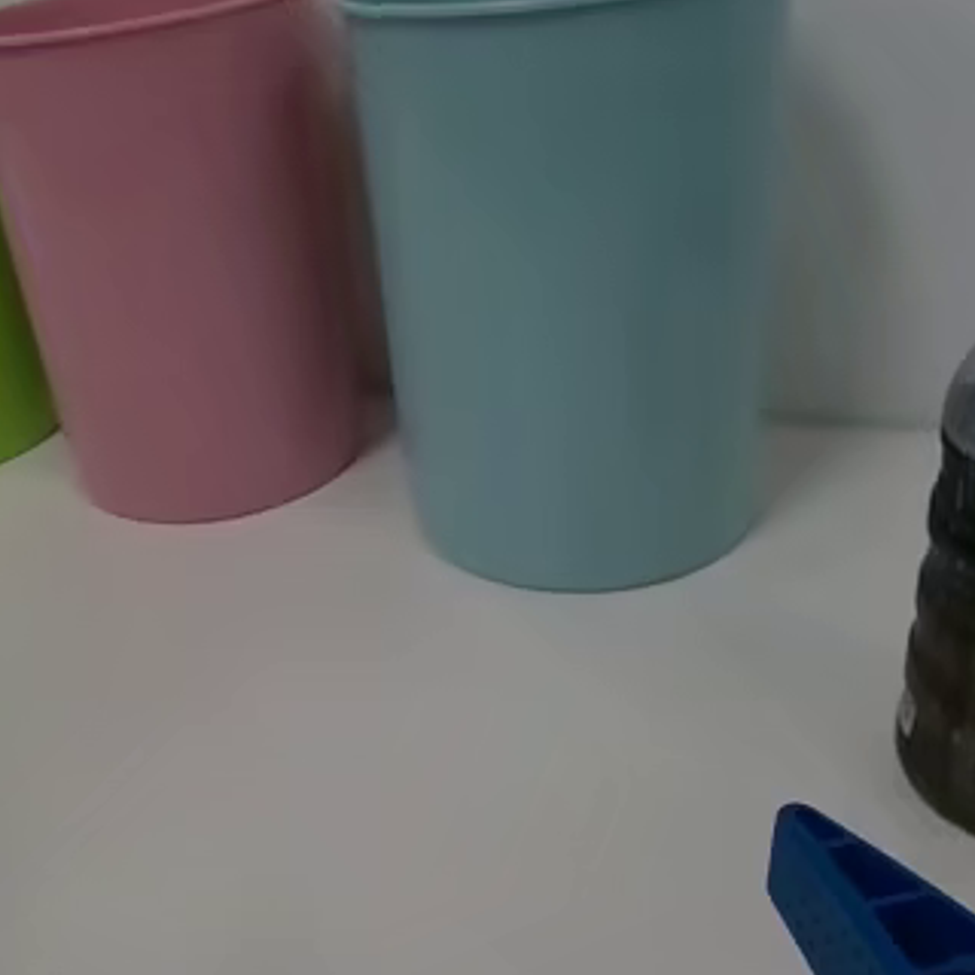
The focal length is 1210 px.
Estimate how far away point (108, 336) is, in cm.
51.7
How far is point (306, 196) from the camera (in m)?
0.526
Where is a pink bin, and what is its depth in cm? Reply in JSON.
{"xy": [166, 196], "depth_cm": 48.3}
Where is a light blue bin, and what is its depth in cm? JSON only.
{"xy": [574, 205], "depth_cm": 39.6}
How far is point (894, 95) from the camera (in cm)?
49.0
